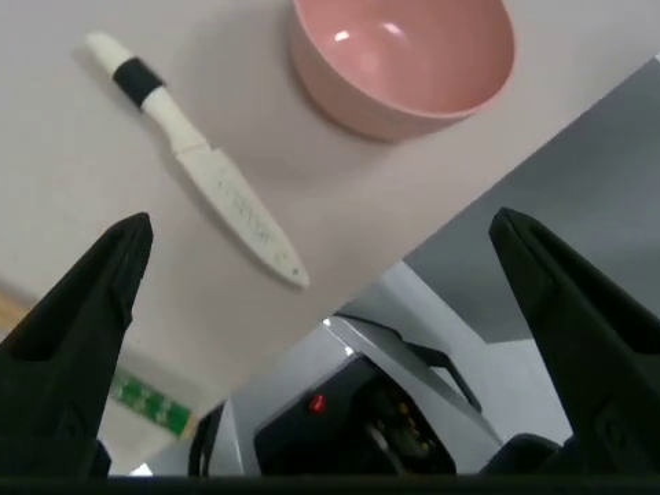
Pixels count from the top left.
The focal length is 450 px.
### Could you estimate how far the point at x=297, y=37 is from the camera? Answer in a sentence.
I'd estimate 26.9 cm.

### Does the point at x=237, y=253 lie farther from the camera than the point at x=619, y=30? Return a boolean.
False

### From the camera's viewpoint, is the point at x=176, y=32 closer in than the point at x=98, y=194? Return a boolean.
False

